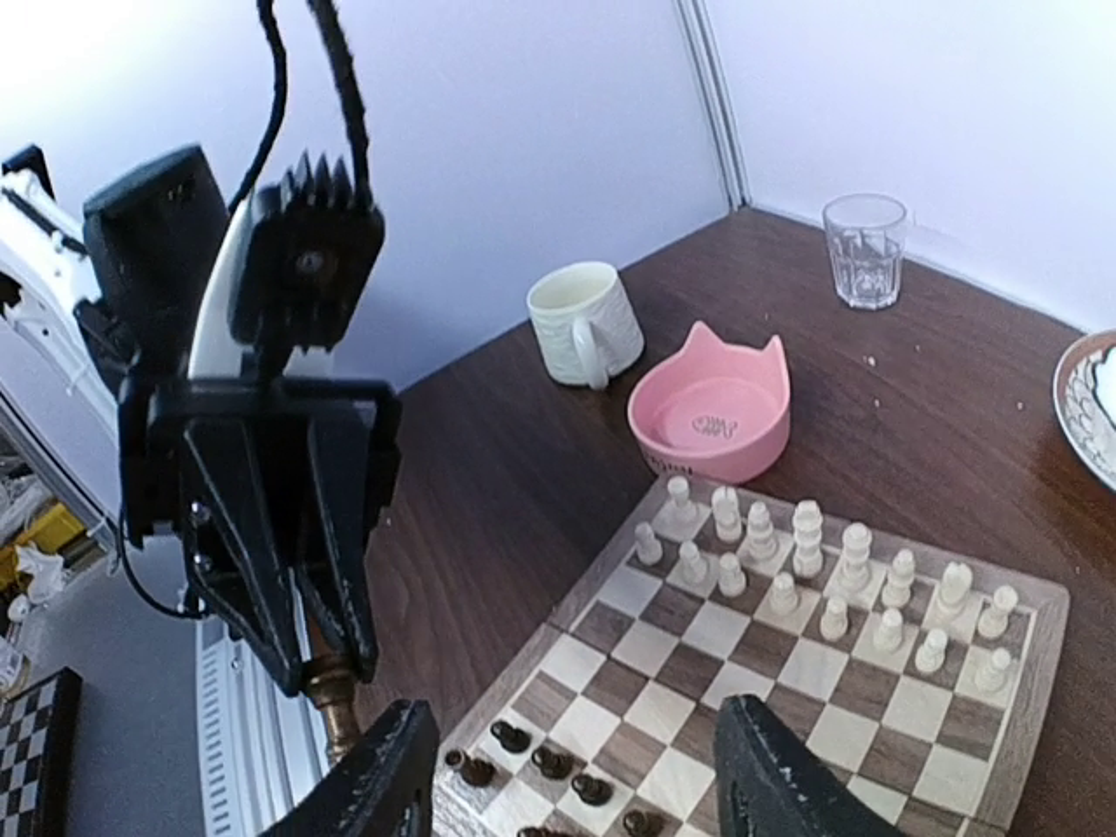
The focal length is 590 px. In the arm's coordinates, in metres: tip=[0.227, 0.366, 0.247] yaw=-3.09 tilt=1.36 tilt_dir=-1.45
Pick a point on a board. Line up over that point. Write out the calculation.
Board: at (625, 675)
Spot straight below the gripper: below the image
Gap right in the image ≈ -0.036 m
Gap up in the image ≈ 0.120 m
Image right, in the arm's axes = (cos(yaw), sin(yaw)) = (cos(-3.09), sin(-3.09)) = (-0.999, -0.052)
Image up, in the arm's axes = (-sin(yaw), cos(yaw)) = (0.052, -0.999)
Move = gap right × image right + gap up × image up = -0.036 × (-0.999, -0.052) + 0.120 × (0.052, -0.999) = (0.042, -0.118) m
New position = tip + move = (0.227, 0.366) + (0.042, -0.118) = (0.269, 0.248) m
Distance to move = √(0.042² + (-0.118)²) = 0.125 m
Lined up before the move (within 0.02 m)? 0.125 ≥ 0.02, so no
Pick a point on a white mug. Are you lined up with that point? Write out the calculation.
White mug: at (583, 318)
Spot straight below the gripper: below the image
Gap right in the image ≈ -0.032 m
Gap up in the image ≈ 0.427 m
Image right, in the arm's axes = (cos(yaw), sin(yaw)) = (cos(-3.09), sin(-3.09)) = (-0.999, -0.052)
Image up, in the arm's axes = (-sin(yaw), cos(yaw)) = (0.052, -0.999)
Move = gap right × image right + gap up × image up = -0.032 × (-0.999, -0.052) + 0.427 × (0.052, -0.999) = (0.054, -0.425) m
New position = tip + move = (0.227, 0.366) + (0.054, -0.425) = (0.281, -0.059) m
Distance to move = √(0.054² + (-0.425)²) = 0.428 m
Lined up (within 0.02 m)? 0.428 ≥ 0.02, so no
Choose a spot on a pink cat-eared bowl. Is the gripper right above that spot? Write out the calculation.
Pink cat-eared bowl: at (710, 408)
Spot straight below the gripper: below the image
Gap right in the image ≈ 0.053 m
Gap up in the image ≈ 0.344 m
Image right, in the arm's axes = (cos(yaw), sin(yaw)) = (cos(-3.09), sin(-3.09)) = (-0.999, -0.052)
Image up, in the arm's axes = (-sin(yaw), cos(yaw)) = (0.052, -0.999)
Move = gap right × image right + gap up × image up = 0.053 × (-0.999, -0.052) + 0.344 × (0.052, -0.999) = (-0.035, -0.346) m
New position = tip + move = (0.227, 0.366) + (-0.035, -0.346) = (0.192, 0.020) m
Distance to move = √((-0.035)² + (-0.346)²) = 0.348 m
Lined up (within 0.02 m)? 0.348 ≥ 0.02, so no
